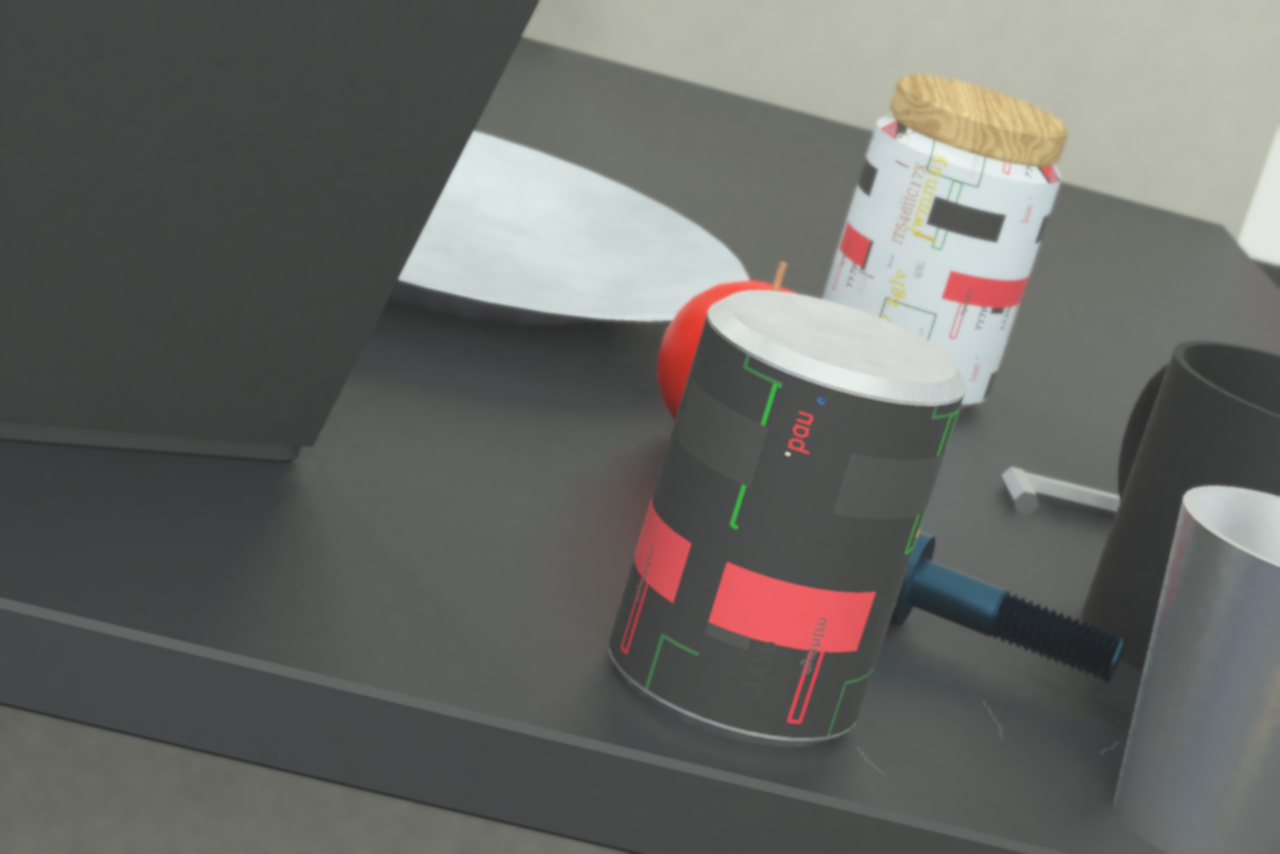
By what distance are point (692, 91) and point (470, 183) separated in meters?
0.395

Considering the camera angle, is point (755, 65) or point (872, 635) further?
point (755, 65)

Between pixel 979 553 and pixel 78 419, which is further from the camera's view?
pixel 979 553

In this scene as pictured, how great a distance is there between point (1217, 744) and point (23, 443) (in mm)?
355

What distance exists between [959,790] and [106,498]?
10.11 inches

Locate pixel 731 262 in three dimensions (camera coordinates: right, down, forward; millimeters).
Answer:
(38, -68, 1212)

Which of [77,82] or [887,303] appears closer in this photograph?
[77,82]

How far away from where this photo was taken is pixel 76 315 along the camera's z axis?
841 millimetres

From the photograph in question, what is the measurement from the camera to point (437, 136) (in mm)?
837

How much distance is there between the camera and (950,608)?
91.9 centimetres

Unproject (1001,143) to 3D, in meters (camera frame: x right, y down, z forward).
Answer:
(0.139, -0.109, 1.134)

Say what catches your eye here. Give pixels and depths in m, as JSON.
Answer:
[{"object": "can", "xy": [784, 517], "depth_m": 0.787}, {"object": "jar", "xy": [950, 219], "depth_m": 1.140}]

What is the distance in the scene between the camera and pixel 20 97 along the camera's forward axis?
2.551ft

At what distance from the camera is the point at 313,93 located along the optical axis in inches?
31.91

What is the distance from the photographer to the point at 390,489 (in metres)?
0.920

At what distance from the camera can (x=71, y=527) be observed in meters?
0.821

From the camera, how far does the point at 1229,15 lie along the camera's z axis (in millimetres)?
1668

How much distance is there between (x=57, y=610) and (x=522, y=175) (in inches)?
21.55
